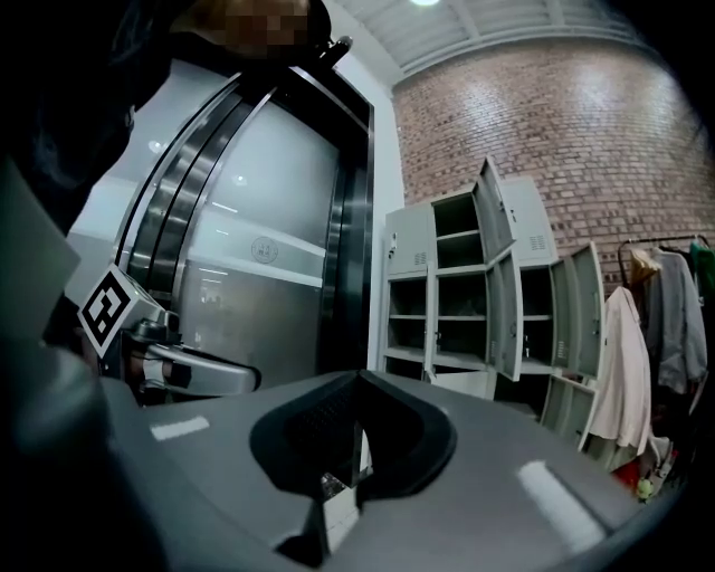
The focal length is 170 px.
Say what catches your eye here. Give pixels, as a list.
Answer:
- brick wall (559,124)

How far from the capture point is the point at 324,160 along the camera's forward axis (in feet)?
3.516

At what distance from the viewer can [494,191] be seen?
53.5cm

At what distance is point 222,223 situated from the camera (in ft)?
1.952

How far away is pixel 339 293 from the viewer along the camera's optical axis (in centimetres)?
100.8

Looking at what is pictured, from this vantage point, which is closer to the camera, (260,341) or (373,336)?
(260,341)

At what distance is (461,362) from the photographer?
671mm

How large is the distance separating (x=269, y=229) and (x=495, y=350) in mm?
1151

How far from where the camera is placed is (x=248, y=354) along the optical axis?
2.072 ft

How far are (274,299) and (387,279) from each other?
640 mm

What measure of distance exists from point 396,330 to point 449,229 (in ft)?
2.590

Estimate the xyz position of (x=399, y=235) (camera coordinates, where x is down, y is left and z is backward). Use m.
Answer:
(-0.311, -0.255, -1.014)

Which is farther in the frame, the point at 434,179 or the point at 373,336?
the point at 434,179

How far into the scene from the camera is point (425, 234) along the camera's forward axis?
909 millimetres

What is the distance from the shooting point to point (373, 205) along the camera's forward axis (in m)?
1.063

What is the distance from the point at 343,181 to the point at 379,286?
873 mm

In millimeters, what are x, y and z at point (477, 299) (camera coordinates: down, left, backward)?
(77, -605, -753)

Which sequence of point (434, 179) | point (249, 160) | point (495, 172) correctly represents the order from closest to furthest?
point (495, 172)
point (249, 160)
point (434, 179)
